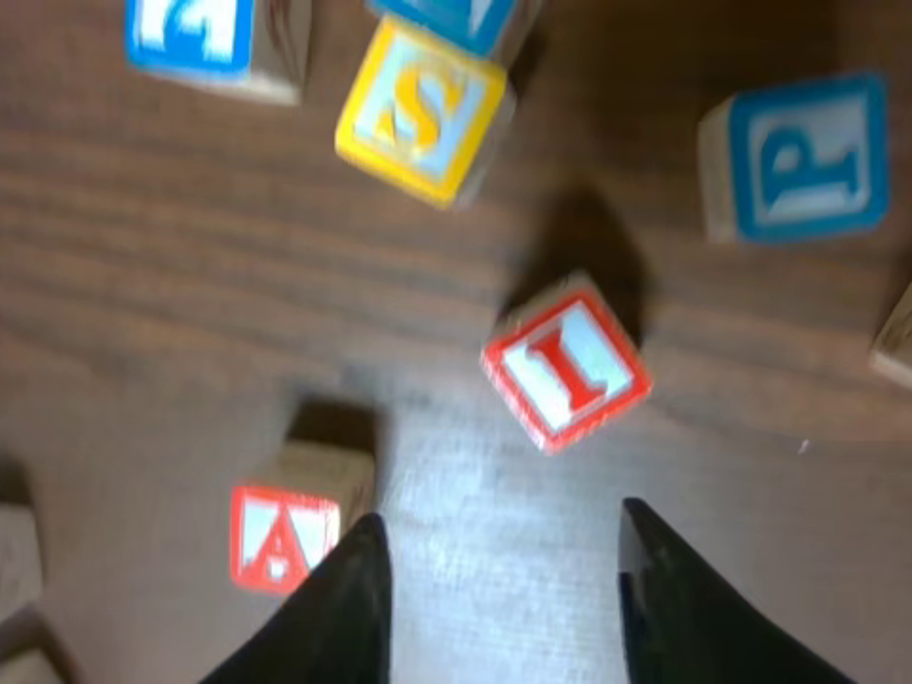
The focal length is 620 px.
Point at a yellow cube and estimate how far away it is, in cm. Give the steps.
Pixel: (428, 111)
Opposite edges: (393, 183), (455, 48)
Size in the image = sqrt((455 - 393)^2 + (183 - 48)^2) = 149 px
True size ≈ 3.1 cm
Distance from the camera = focal length * true size / size in the image = 620 * 3.1 / 149 = 12.9 cm
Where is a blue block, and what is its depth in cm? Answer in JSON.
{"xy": [187, 35], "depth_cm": 13.4}
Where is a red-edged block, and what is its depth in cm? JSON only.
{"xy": [285, 521], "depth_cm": 15.7}
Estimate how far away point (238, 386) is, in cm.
18.4
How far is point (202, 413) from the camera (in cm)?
18.7
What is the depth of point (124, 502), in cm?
19.7
